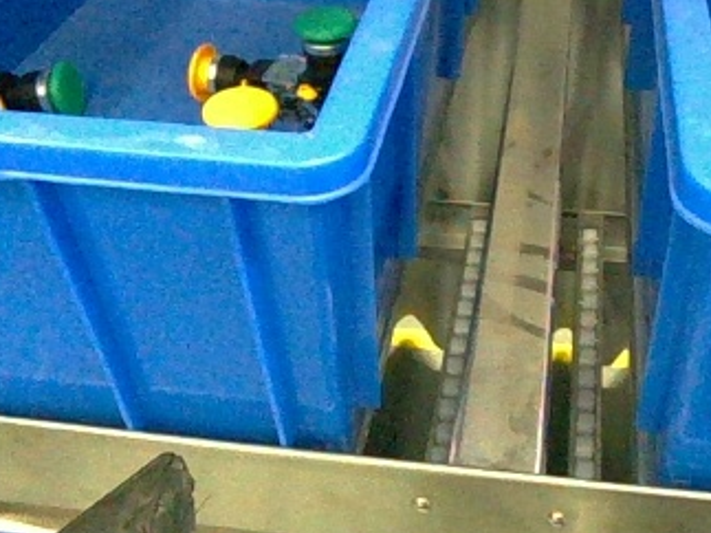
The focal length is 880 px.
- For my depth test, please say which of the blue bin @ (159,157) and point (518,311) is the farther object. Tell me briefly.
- Point (518,311) is further.
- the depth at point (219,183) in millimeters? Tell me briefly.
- Estimated at 278 millimetres.
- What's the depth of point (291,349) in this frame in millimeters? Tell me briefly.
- I'd say 345 millimetres.
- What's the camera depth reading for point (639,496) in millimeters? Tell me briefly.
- Estimated at 308 millimetres.
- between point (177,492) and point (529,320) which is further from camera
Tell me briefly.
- Looks like point (529,320).
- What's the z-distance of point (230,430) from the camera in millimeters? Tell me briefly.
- Estimated at 386 millimetres.
